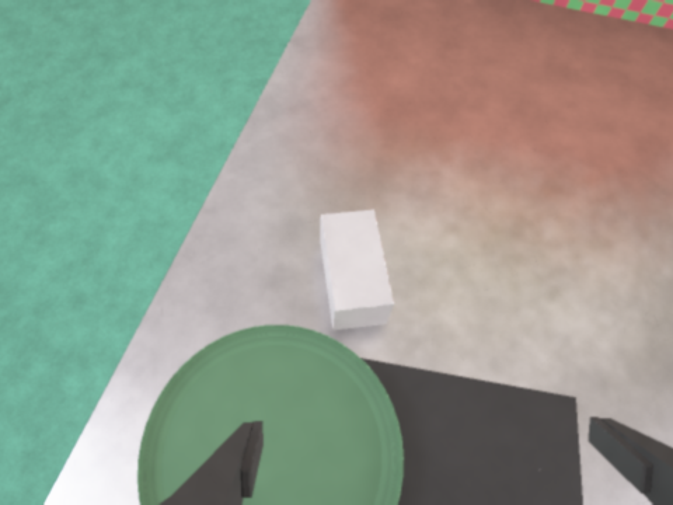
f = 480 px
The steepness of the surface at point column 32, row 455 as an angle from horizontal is 0°.
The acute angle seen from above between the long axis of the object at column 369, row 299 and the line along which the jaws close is 83°.
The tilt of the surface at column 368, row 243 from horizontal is 0°.
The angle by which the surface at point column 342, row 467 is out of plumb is 90°.
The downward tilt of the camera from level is 62°.
